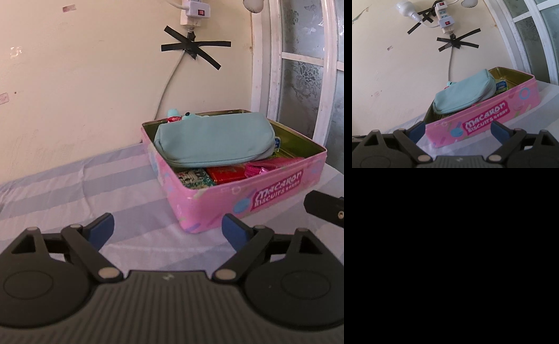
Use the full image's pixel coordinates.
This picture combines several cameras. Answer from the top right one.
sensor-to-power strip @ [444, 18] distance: 20 in
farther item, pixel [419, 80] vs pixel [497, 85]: Pixel [419, 80]
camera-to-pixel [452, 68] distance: 24 in
